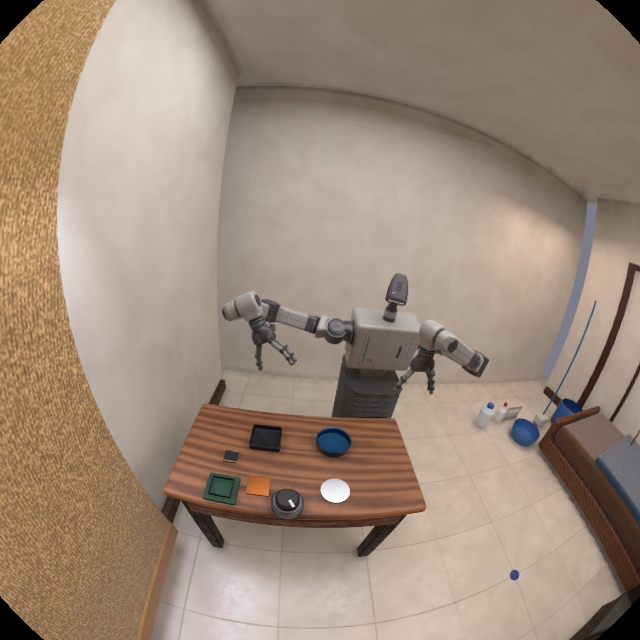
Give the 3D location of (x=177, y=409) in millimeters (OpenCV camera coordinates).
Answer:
(-932, 585, 1416)

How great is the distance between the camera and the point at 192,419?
166.1 centimetres

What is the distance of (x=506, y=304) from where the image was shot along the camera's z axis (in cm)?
251.9

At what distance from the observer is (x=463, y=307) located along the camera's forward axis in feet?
8.262

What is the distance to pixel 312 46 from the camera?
1018 mm

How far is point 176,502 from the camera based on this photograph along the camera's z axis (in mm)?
1151

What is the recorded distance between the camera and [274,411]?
7.313 ft

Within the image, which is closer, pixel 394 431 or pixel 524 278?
pixel 394 431

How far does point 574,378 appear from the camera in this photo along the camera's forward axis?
2.197 m

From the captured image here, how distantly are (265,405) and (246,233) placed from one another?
5.300 feet

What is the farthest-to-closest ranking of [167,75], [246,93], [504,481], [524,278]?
[524,278], [246,93], [504,481], [167,75]

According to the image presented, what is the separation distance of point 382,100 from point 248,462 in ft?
9.435

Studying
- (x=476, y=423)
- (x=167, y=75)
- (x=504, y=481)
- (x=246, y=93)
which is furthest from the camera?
(x=476, y=423)

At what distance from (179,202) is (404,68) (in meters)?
1.842

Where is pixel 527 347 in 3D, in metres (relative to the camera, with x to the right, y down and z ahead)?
(2.960, 0.392, 2.778)

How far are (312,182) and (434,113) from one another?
57.58 inches

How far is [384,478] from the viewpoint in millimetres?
864

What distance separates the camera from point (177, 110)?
0.852m

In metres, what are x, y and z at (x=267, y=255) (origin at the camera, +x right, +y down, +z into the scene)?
(-0.484, -0.595, 2.267)

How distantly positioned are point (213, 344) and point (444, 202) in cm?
255.1

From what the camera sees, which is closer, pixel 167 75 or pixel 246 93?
pixel 167 75

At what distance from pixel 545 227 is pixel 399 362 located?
9.484ft

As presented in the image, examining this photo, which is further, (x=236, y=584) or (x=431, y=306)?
(x=431, y=306)
